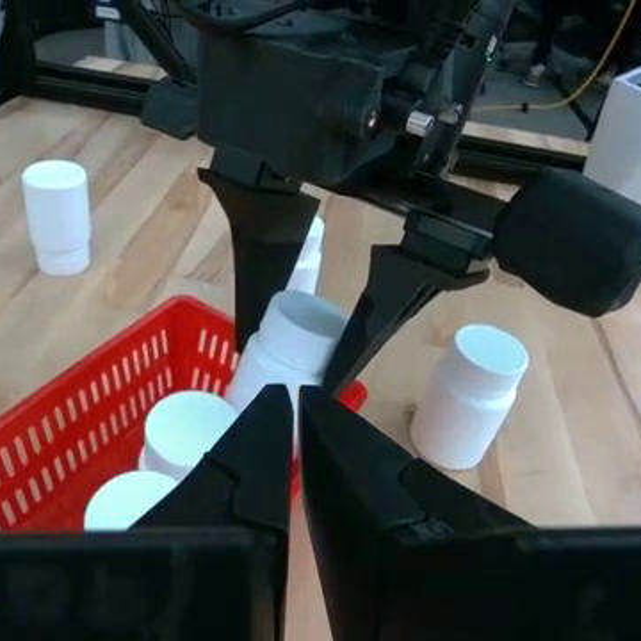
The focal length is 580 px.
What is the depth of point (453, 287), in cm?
19.2
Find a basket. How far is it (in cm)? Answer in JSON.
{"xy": [15, 481], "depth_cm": 24.2}
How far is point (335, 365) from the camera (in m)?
0.224
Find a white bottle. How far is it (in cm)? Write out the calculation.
Pixel: (474, 381)
Edge pixels: (429, 377), (506, 415)
Span in the image = √((506 - 429)² + (415 - 377)²) = 86 px
Actual span ≈ 4.0 cm
Depth = focal length × actual span / span in the image = 580 × 4.0 / 86 = 27.0 cm
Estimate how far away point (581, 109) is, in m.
3.197
